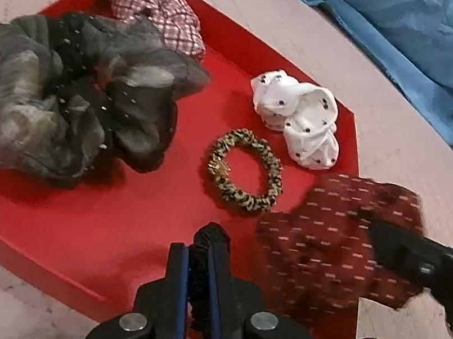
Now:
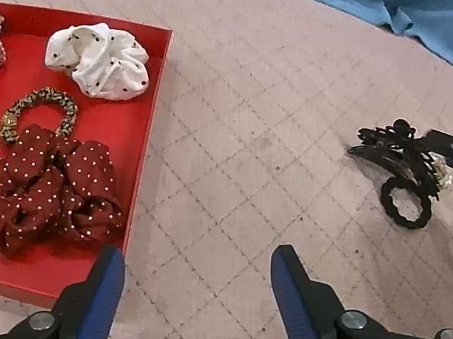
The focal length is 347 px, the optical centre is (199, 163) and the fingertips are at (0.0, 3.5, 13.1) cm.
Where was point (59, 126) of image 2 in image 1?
[266, 184]
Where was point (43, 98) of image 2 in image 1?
[242, 141]
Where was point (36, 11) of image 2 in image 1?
[233, 28]
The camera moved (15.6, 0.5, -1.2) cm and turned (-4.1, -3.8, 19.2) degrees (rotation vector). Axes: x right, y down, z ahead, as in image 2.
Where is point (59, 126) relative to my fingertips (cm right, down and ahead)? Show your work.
Same point in image 1: (266, 184)
Lens distortion: small
With the camera's turn undone = (266, 184) rotated by (4.1, 3.8, -19.2) degrees = (289, 132)
Parallax in x = 289 − 59 = 230 px
Pixels from centre = 289 − 199 = 90 px
Depth = (focal length × move right − pixels from centre × move ahead) ÷ parallax = (347 × 15.6 − 90 × (-1.2)) ÷ 230 = (5413.2 − (-108)) ÷ 230 = 5521.2 ÷ 230 = 24.0 cm
Right of the camera ≈ -10.3 cm
Down from the camera ≈ -2.7 cm
Offset = (right, down, depth) − fingertips = (-10.3, -2.7, 24.0) − (0.0, 3.5, 13.1) = (-10.3, -6.2, 10.9) cm
Is that point where the fingertips would close? no
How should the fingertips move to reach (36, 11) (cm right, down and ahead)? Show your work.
Same point in image 1: (233, 28)
Lens distortion: too large to triangulate
Estimated depth ≈ 26.8 cm
Right of the camera ≈ -14.8 cm
Down from the camera ≈ -13.8 cm
Offset = (right, down, depth) − fingertips = (-14.8, -13.8, 26.8) − (0.0, 3.5, 13.1) = (-14.8, -17.3, 13.7) cm
Is that point where the fingertips would close? no
